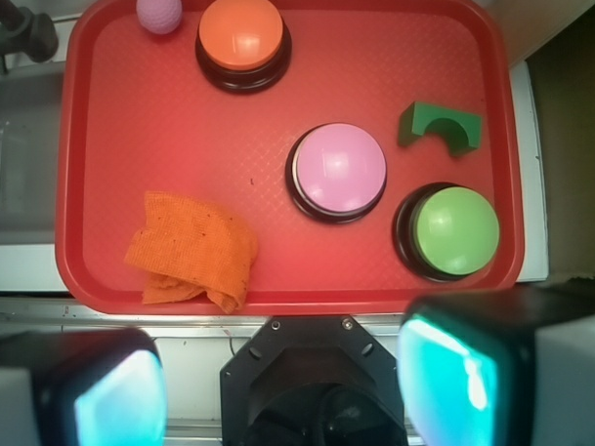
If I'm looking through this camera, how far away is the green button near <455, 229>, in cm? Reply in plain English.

The camera is separated from the green button near <455, 229> by 25.8 cm.

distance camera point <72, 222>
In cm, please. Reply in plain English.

In camera coordinates, point <72, 222> has a depth of 26.0 cm.

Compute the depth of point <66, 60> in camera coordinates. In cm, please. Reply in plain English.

Point <66, 60> sits 26.5 cm from the camera.

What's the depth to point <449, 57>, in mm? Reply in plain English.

Seen from the camera, point <449, 57> lies at a depth of 307 mm.

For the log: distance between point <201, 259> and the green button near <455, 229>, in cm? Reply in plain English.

Going straight from point <201, 259> to the green button near <455, 229> covers 19.8 cm.

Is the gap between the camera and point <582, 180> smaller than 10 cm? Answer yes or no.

No.

